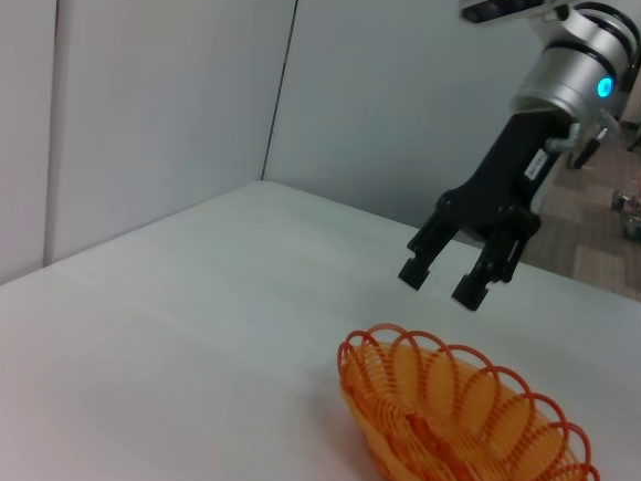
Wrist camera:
So how far away from us is point (359, 117) in this picture (cm)? A rough figure will do.
Answer:
88 cm
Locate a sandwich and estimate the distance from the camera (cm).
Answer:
Not found
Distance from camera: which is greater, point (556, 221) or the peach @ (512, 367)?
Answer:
No peach in this image
How far is point (290, 463) away from point (619, 197) (cm)? A rough figure will do.
Answer:
312 cm
Point to the basket, then give the depth in cm.
Answer:
(461, 418), 46 cm
